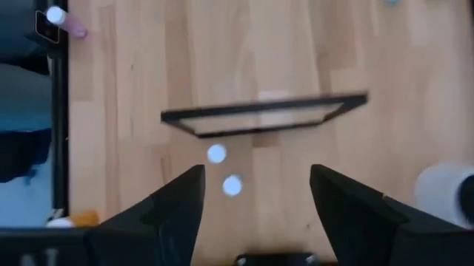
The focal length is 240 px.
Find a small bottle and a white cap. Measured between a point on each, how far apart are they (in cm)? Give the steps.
Small bottle: pixel (58, 17), depth: about 38.4 cm
White cap: pixel (232, 182), depth: about 34.1 cm
Offset in the image plane: about 38.2 cm
Depth offset = 38.4 - 34.1 = 4.3 cm
Total distance = sqrt(offset in the image plane^2 + depth offset^2) = sqrt(38.2^2 + 4.3^2) = 38.4 cm
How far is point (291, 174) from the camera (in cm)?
39.5
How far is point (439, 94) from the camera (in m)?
0.387
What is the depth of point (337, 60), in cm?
40.5
